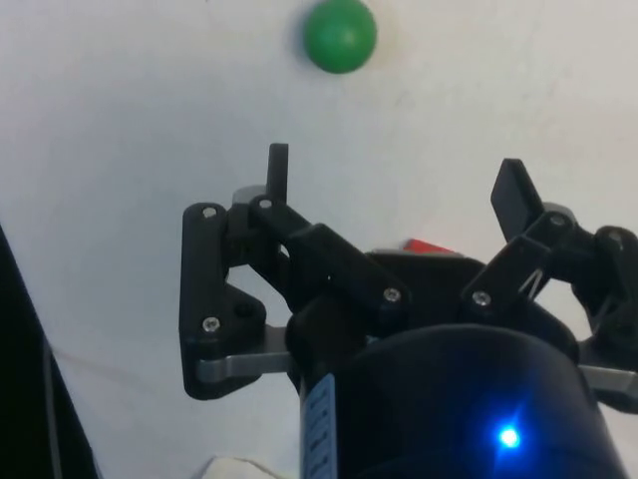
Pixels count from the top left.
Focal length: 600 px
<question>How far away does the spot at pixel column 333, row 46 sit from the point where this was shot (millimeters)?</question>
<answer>approximately 346 mm</answer>
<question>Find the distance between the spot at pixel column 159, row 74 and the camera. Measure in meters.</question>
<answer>approximately 0.401 m</answer>
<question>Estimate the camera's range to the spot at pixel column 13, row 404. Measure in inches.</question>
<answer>approximately 24.5 in</answer>
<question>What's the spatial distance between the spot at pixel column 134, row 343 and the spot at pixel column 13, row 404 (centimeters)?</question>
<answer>approximately 16.7 cm</answer>
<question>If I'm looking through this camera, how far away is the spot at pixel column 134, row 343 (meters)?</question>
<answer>approximately 0.566 m</answer>
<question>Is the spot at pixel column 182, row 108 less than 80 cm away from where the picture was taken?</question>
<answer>yes</answer>
